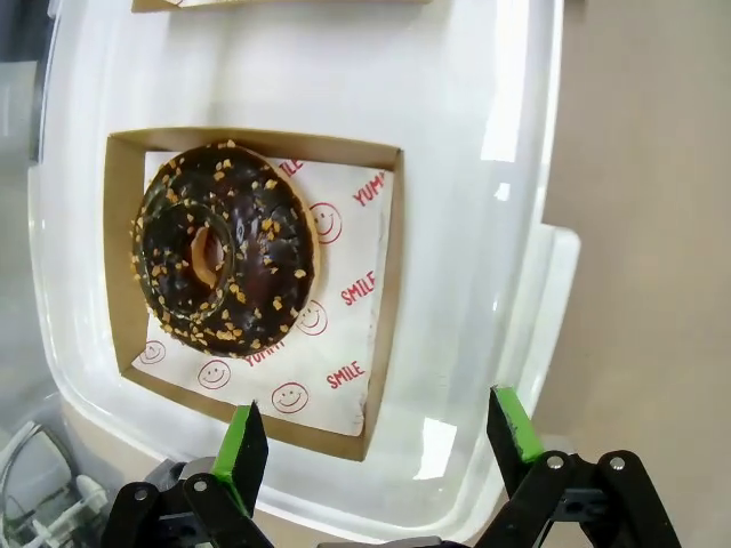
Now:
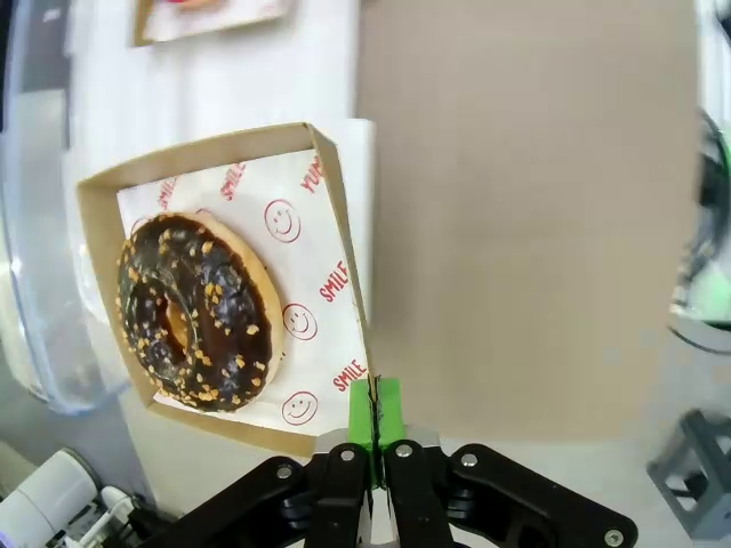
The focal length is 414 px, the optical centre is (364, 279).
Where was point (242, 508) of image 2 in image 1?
on the gripper
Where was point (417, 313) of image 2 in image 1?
hidden
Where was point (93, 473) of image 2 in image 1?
[70, 459]
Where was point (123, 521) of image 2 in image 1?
[96, 511]
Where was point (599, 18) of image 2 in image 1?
out of view
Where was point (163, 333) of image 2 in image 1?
moved
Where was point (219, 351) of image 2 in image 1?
moved
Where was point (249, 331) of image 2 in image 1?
moved
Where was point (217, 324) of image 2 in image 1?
moved
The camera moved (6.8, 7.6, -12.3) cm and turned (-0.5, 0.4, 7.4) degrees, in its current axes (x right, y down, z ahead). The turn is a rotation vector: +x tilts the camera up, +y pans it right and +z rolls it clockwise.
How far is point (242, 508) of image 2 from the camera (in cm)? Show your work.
In image 1: it moves with the camera, so can't triangulate
Depth by eye ≈ 8.3 cm
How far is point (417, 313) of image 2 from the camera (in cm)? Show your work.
In image 1: hidden, so can't triangulate
Depth by eye ≈ 31.5 cm
